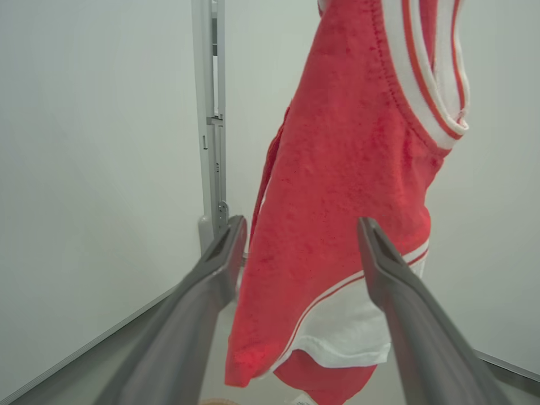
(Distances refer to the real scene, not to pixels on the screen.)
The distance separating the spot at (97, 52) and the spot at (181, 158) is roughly 265mm.
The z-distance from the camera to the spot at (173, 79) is 604mm.
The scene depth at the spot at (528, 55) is 401mm.
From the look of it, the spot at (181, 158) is 682mm from the camera.
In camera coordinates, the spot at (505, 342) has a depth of 554mm.
